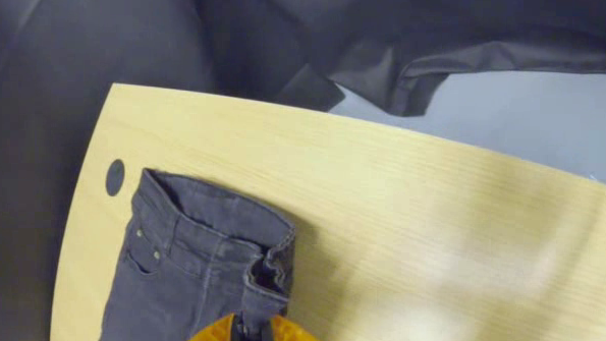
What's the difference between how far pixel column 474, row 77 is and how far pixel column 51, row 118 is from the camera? approximately 45.1 cm
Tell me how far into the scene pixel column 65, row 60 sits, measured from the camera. approximately 41.0 cm
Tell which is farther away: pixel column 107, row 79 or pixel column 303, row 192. pixel column 107, row 79
